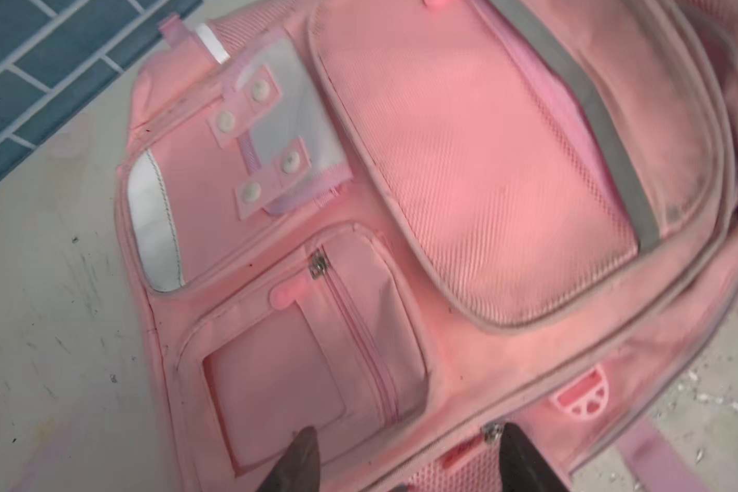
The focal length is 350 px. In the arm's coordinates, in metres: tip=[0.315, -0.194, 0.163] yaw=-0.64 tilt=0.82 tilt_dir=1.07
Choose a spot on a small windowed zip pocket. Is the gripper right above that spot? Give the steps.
Small windowed zip pocket: pixel (300, 356)
Going straight down, the gripper lands at: (427, 410)
Error right in the image ≈ -0.072 m
Error up in the image ≈ 0.023 m
Image right, in the arm's axes = (cos(yaw), sin(yaw)) = (cos(-0.64), sin(-0.64)) = (0.802, -0.597)
Image up, in the arm's axes = (-sin(yaw), cos(yaw)) = (0.597, 0.802)
Move = error right × image right + error up × image up = -0.072 × (0.802, -0.597) + 0.023 × (0.597, 0.802) = (-0.044, 0.061) m
New position = tip + move = (0.315, -0.194) + (-0.044, 0.061) = (0.271, -0.133) m
Distance to move = √((-0.044)² + 0.061²) = 0.075 m
Lined up (within 0.02 m)? 0.075 ≥ 0.02, so no
